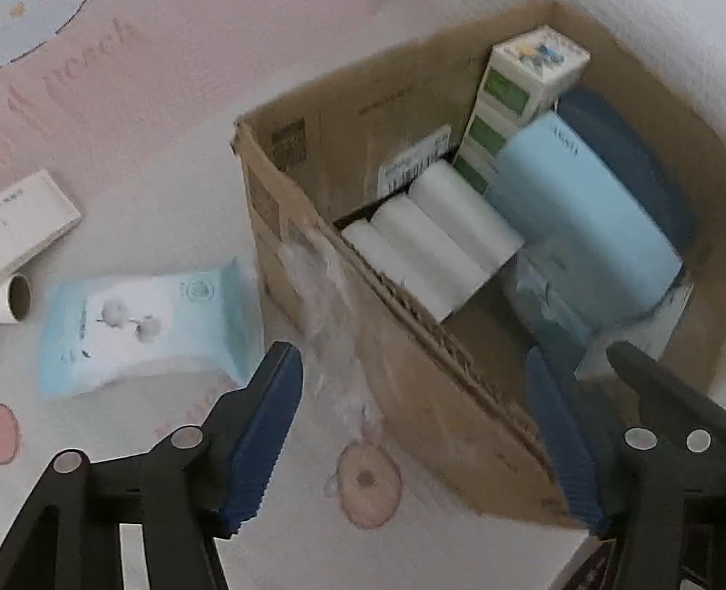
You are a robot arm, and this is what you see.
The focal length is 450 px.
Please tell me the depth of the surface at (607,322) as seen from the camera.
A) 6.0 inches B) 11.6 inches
B) 11.6 inches

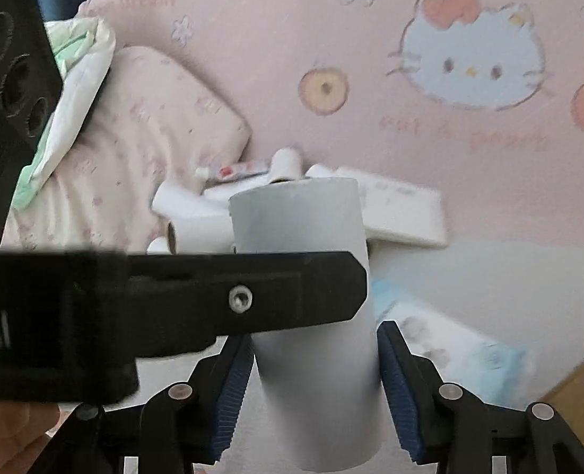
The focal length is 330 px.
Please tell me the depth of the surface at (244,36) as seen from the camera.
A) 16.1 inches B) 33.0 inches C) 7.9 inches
A) 16.1 inches

